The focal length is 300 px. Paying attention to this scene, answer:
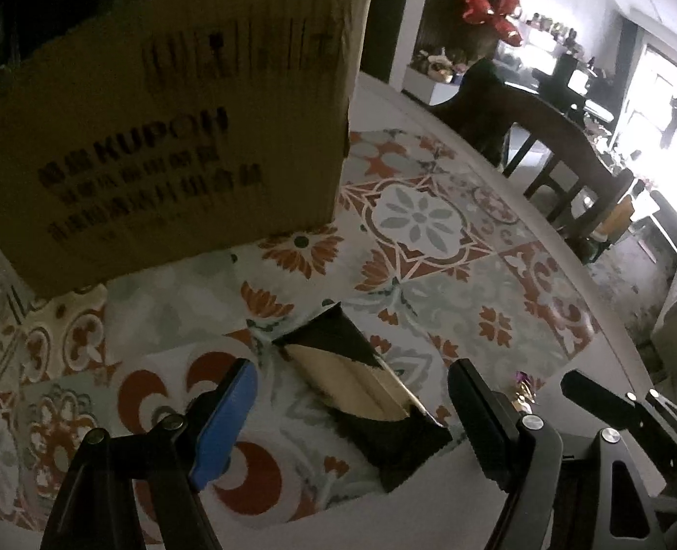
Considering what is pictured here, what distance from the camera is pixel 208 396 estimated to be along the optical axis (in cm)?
8.4

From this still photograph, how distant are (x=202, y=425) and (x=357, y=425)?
2.76 inches

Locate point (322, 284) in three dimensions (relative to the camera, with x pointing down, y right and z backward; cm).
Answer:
(0.5, -0.9, -17.1)

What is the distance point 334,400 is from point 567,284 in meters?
0.208

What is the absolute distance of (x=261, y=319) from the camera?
0.504 feet

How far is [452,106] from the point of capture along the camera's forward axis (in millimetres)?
460

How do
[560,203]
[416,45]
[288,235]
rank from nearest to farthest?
[288,235]
[560,203]
[416,45]

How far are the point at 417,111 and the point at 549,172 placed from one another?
0.230 meters

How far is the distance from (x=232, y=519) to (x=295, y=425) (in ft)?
0.185

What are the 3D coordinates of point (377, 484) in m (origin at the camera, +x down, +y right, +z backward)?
(0.093, 0.016, -0.109)

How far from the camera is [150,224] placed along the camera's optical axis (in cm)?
13.8

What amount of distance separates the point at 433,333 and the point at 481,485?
0.089 meters

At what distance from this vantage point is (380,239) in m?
0.197

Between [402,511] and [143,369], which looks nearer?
[402,511]

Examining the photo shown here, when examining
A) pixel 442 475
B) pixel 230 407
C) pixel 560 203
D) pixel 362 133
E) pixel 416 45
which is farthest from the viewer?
pixel 416 45

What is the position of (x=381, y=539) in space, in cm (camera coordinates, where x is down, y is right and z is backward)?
(11.6, 1.7, -9.2)

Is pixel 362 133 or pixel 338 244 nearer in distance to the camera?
pixel 338 244

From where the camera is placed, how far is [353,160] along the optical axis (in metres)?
0.253

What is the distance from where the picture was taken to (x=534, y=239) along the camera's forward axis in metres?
0.221

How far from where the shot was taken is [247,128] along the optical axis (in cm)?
11.9

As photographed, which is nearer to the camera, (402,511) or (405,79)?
(402,511)

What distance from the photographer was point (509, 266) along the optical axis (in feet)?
0.645

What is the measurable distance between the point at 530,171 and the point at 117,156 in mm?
2447
